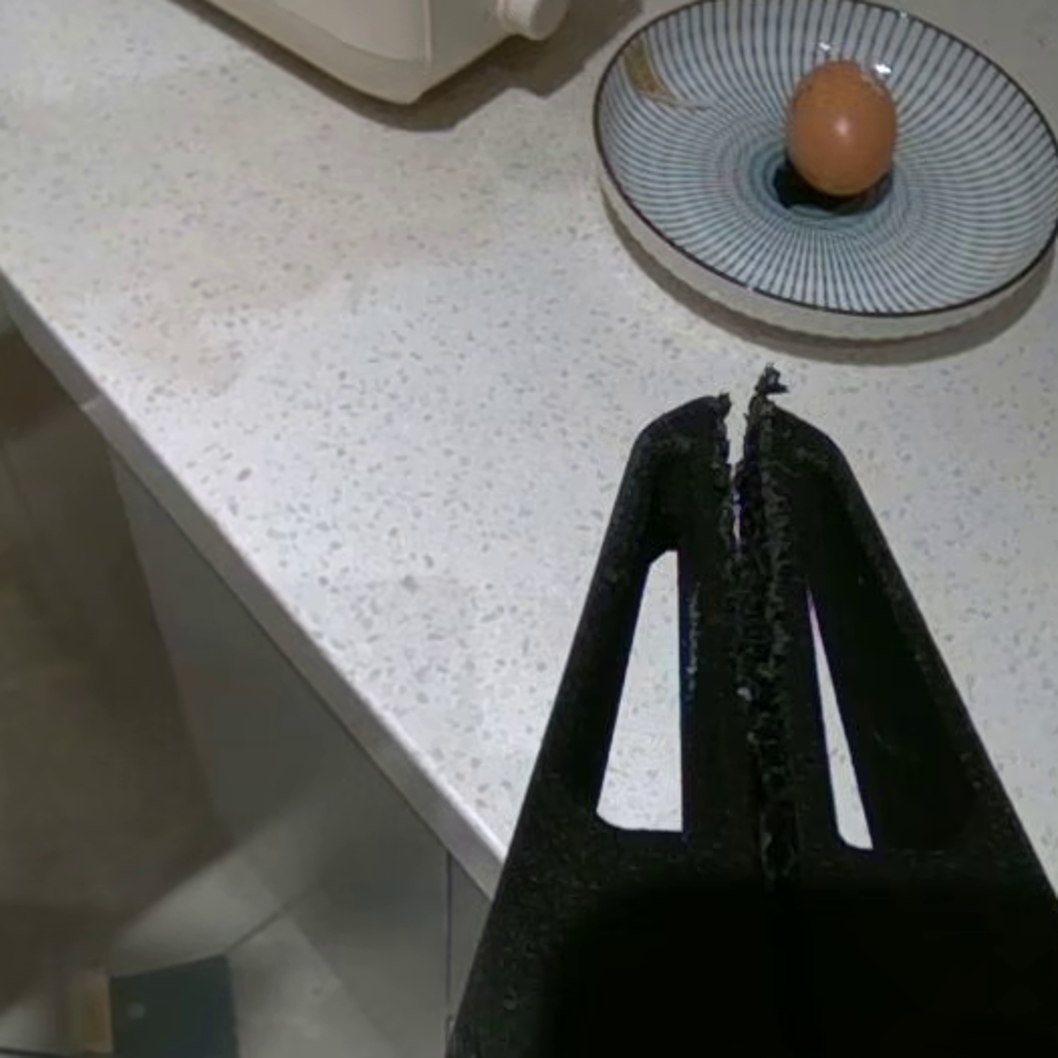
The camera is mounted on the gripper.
Please tell me the depth of the striped bowl as seen from the camera. I'd say 49.1 cm.
Please tell me the depth of the egg at (837, 103) as seen from the camera. I'd say 47.9 cm.
Not the length, the width: how wide is the egg at (837, 103)? I'd put it at 4.0 cm.
